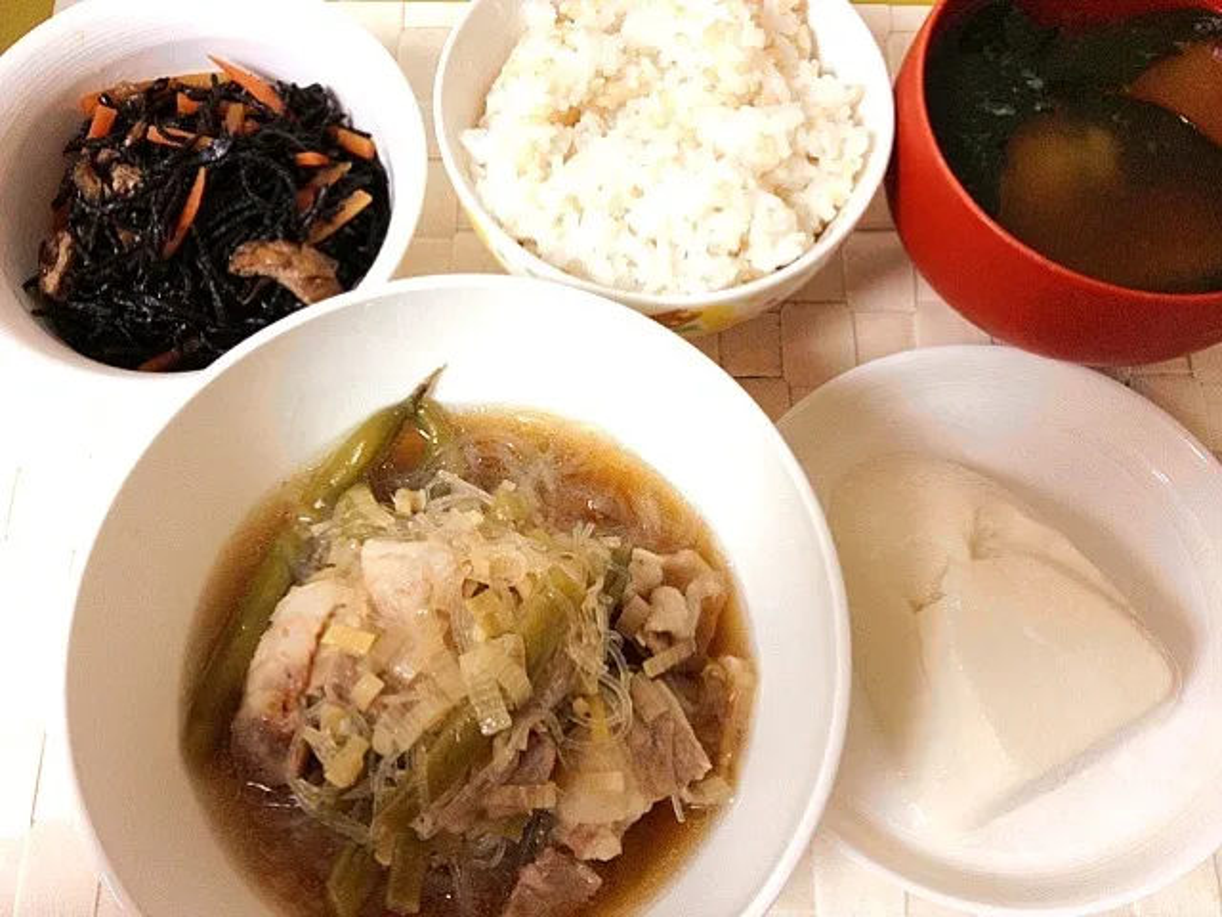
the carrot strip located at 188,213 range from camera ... 43.3 cm
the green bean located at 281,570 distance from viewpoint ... 40.1 cm
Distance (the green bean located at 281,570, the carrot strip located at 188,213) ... 9.9 cm
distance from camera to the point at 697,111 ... 42.1 cm
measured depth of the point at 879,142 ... 41.8 cm
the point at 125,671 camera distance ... 37.1 cm
